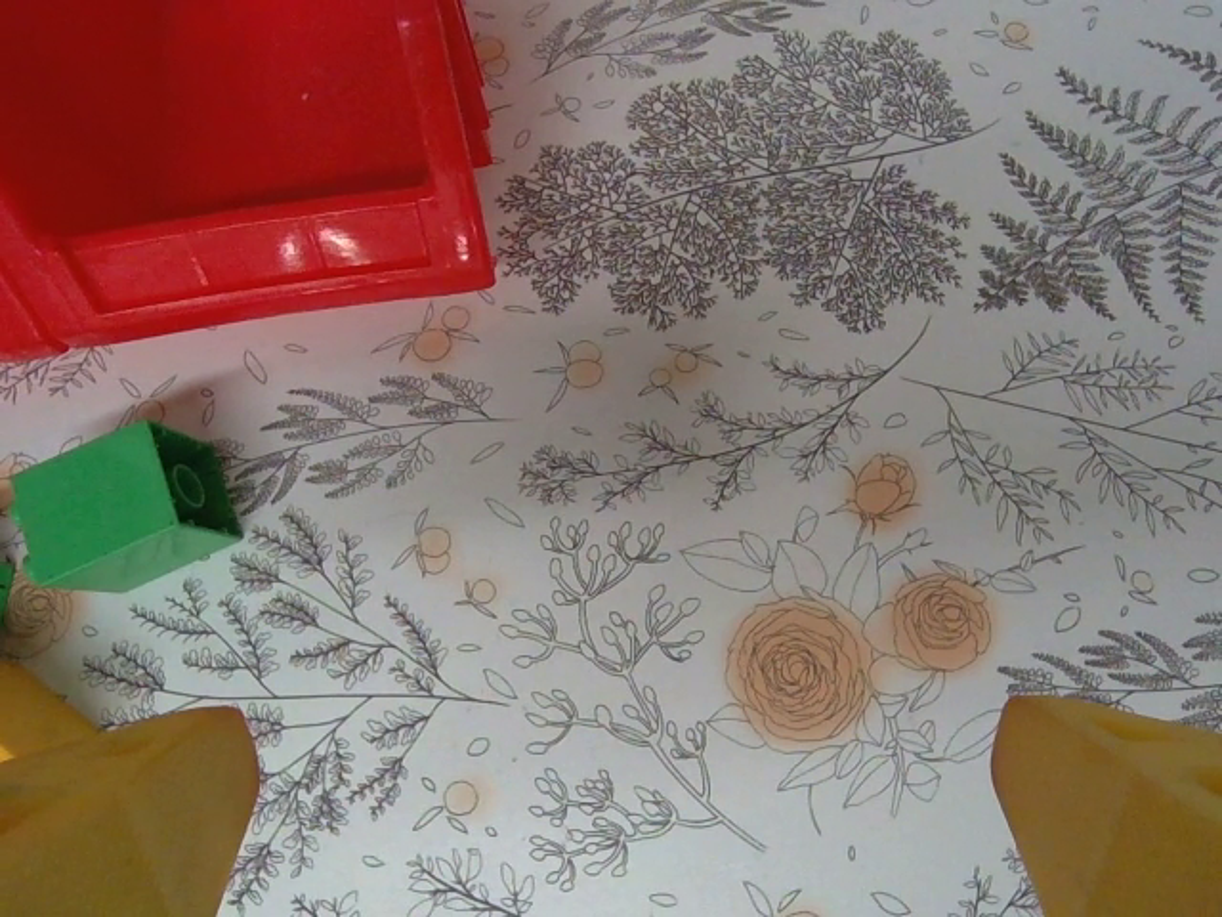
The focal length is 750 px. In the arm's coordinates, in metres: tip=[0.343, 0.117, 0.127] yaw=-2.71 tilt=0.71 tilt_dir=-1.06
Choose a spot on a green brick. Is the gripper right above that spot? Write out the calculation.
Green brick: at (126, 507)
Going straight down, the gripper lands at: (650, 699)
Error right in the image ≈ -0.131 m
Error up in the image ≈ 0.049 m
Image right, in the arm's axes = (cos(yaw), sin(yaw)) = (cos(-2.71), sin(-2.71)) = (-0.908, -0.418)
Image up, in the arm's axes = (-sin(yaw), cos(yaw)) = (0.418, -0.908)
Move = error right * image right + error up * image up = -0.131 * (-0.908, -0.418) + 0.049 * (0.418, -0.908) = (0.139, 0.010) m
Goal = tip + move = (0.343, 0.117) + (0.139, 0.010) = (0.482, 0.127) m
Distance to move = sqrt(0.139^2 + 0.010^2) = 0.139 m
Lined up (within 0.02 m)? 0.139 >= 0.02, so no
